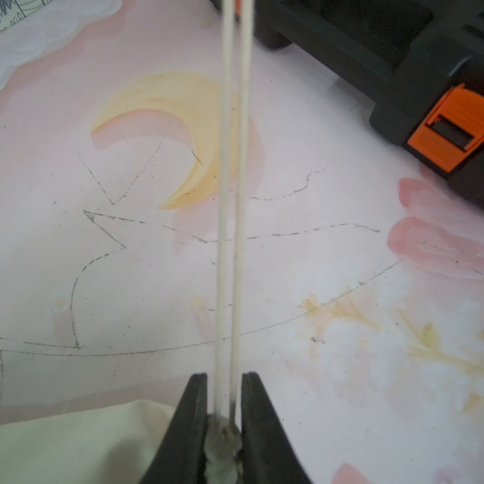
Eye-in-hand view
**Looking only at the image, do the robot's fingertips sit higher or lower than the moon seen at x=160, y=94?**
Lower.

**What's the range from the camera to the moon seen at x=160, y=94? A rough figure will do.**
27cm.

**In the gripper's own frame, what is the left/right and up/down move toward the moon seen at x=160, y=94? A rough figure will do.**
6cm to the left, then 8cm up.

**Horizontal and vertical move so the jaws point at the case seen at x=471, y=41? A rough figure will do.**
15cm to the right, then 11cm up.

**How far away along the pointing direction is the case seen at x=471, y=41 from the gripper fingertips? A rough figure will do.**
14cm.

